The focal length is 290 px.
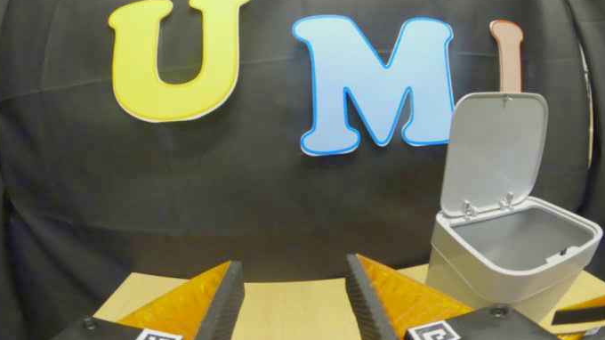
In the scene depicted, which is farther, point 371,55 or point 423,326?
point 371,55

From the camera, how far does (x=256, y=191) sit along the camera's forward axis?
594 millimetres

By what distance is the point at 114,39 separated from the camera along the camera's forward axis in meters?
0.491

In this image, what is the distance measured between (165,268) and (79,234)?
28.6cm

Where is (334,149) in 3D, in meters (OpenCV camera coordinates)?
(0.067, -0.046, 0.577)

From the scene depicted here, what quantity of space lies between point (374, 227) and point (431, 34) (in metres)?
0.515

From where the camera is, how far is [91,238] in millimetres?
610

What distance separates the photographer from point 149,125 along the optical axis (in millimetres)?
545

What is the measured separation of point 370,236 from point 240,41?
56.7 cm

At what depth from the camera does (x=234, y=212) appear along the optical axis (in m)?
0.603

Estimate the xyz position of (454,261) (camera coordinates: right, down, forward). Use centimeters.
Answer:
(20.5, 14.5, 32.9)

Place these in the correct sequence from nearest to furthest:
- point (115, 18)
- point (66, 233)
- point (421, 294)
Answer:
point (421, 294), point (115, 18), point (66, 233)

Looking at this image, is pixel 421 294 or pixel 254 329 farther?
pixel 254 329

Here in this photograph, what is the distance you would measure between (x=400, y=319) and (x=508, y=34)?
81.9 centimetres

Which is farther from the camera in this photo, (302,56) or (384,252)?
(384,252)

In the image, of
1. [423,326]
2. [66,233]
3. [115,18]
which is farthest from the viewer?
[66,233]

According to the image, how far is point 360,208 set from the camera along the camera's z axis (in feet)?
2.016

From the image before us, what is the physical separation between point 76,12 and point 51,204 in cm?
62.3

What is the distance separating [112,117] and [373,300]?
0.658m

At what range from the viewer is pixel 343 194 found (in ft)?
1.983

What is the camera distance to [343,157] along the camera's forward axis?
585mm

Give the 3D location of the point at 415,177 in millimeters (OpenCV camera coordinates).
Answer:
(251, 24, 597)

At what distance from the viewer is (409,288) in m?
0.111
